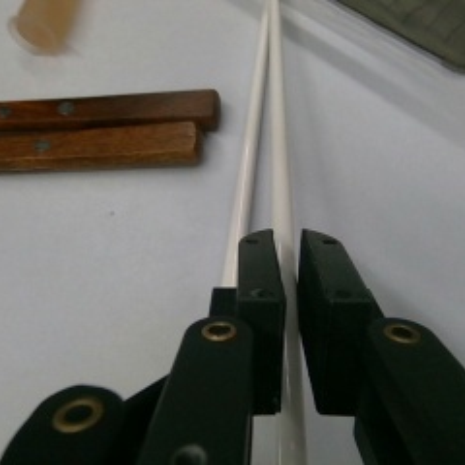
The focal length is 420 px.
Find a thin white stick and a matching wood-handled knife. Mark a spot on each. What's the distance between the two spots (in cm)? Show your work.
Thin white stick: pixel (243, 202), depth ≈ 15.4 cm
Matching wood-handled knife: pixel (163, 144), depth ≈ 15.8 cm
Difference in the image plane ≈ 3.7 cm
Depth difference = 15.8 - 15.4 = 0.4 cm
Total distance = sqrt(difference in the image plane^2 + depth difference^2) = sqrt(3.7^2 + 0.4^2) = 3.7 cm
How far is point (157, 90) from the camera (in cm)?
18.0
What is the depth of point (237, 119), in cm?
17.1
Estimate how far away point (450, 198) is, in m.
0.147
